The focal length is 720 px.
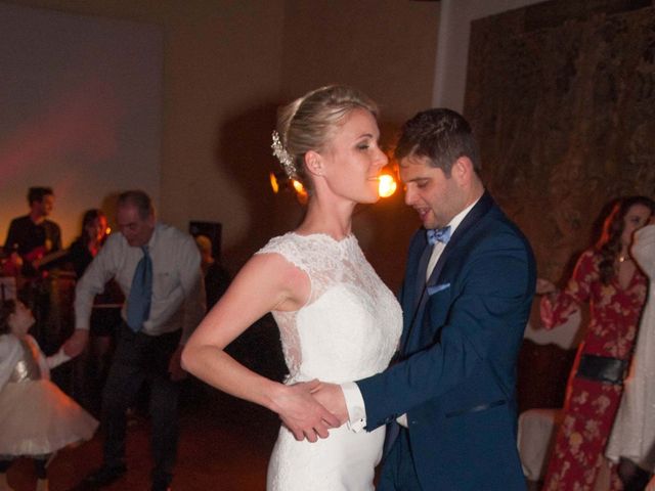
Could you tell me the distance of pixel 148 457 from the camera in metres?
4.47

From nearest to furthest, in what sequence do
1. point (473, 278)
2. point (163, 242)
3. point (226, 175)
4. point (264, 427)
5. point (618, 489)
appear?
1. point (473, 278)
2. point (618, 489)
3. point (163, 242)
4. point (264, 427)
5. point (226, 175)

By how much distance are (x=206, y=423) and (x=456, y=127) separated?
144 inches

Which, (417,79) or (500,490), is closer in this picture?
(500,490)

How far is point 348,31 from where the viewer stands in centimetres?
654

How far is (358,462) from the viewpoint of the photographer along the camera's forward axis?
6.40 ft

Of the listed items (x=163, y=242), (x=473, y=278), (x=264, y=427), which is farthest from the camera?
(x=264, y=427)

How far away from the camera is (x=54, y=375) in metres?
5.36

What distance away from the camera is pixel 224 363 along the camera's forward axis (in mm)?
1711

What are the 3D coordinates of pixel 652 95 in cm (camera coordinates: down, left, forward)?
(-74, -161, 358)

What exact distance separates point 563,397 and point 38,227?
15.5 feet

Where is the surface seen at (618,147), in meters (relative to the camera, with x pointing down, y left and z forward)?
(-0.52, -1.54, 3.81)

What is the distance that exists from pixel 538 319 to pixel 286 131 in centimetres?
303

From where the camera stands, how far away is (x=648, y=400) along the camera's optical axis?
2957mm

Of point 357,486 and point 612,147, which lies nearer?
point 357,486

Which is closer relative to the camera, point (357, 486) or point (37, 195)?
point (357, 486)

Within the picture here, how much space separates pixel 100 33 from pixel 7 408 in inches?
183

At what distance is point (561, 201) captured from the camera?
13.7ft

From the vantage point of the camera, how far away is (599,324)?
346 cm

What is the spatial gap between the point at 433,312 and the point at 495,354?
0.20 m

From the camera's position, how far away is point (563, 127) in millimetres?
4148

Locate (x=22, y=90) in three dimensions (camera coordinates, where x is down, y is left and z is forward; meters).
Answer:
(-1.45, 2.86, 6.75)

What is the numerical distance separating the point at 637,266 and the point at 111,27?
18.6 feet
